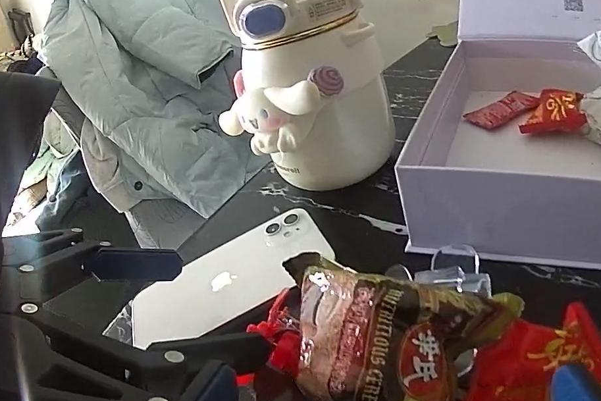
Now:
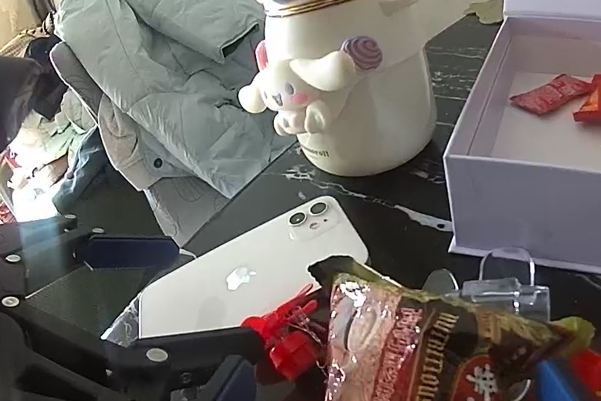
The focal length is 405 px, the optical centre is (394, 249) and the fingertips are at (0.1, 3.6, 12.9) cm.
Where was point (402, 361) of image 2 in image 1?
[359, 329]
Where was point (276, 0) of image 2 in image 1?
[251, 36]
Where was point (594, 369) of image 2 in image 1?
[525, 335]
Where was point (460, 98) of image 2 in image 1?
[416, 117]
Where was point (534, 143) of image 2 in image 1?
[484, 154]
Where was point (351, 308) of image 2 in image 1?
[318, 293]
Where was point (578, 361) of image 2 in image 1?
[511, 329]
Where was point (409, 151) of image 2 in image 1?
[370, 166]
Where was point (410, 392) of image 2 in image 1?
[366, 353]
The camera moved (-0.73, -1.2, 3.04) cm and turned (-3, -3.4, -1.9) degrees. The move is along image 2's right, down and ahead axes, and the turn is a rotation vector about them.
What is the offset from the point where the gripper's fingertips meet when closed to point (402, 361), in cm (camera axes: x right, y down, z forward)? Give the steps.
Same point in image 1: (359, 329)
Lens distortion: small
Without the rotation = (359, 329) rotated by (3, 3.4, 1.9) degrees = (381, 306)
Shift in y = 306 - 361 = -55 px
Pixels from centre = 306 - 249 = 57 px
Depth = (focal length × move down - pixels from centre × move ahead) / shift = (405 × (-1.2) - 57 × 3.04) / (-55) = (-486 - 173.28) / (-55) = -659.28 / (-55) = 12.0 cm
Right of the camera = (x - centre x) × depth / focal length = (402 - 394) × 12.0 / 405 = 0.2 cm
Down from the camera = (y - centre y) × depth / focal length = (361 - 249) × 12.0 / 405 = 3.3 cm
From the fingertips = (right, down, depth) - fingertips = (0.2, 3.3, 12.0) - (0.1, 3.6, 12.9) = (0.1, -0.3, -0.9) cm
Between the fingers? yes
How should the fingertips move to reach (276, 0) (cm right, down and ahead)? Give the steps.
Same point in image 1: (251, 36)
Lens distortion: too large to triangulate
Depth ≈ 17.2 cm
Right of the camera ≈ -6.0 cm
Down from the camera ≈ -12.6 cm
From the fingertips = (right, down, depth) - fingertips = (-6.0, -12.6, 17.2) - (0.1, 3.6, 12.9) = (-6.1, -16.2, 4.3) cm
Between the fingers? no
